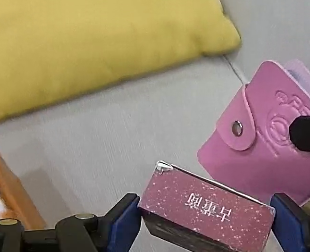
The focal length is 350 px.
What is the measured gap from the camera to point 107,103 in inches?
18.24

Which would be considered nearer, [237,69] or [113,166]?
[113,166]

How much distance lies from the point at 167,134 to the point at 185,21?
0.163 meters

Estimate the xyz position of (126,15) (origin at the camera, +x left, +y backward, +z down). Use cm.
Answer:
(4.1, -44.7, -14.5)

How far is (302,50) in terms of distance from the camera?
40.7 cm

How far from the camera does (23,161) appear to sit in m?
0.409

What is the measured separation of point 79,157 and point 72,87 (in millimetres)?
102

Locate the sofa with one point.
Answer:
(121, 132)

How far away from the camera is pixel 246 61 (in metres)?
0.499

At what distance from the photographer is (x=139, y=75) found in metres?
0.490

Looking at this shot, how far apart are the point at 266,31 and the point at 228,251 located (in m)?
0.406

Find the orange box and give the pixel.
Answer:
(15, 179)

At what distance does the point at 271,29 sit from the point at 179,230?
1.307 ft

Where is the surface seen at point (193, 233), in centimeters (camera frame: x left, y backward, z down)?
(-1.3, -11.9, 3.8)

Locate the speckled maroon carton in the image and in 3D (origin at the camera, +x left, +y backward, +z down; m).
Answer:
[208,218], at (-0.018, -0.118, 0.032)

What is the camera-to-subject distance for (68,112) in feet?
1.489

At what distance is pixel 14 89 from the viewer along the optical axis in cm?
42.9

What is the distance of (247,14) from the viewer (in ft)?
1.595
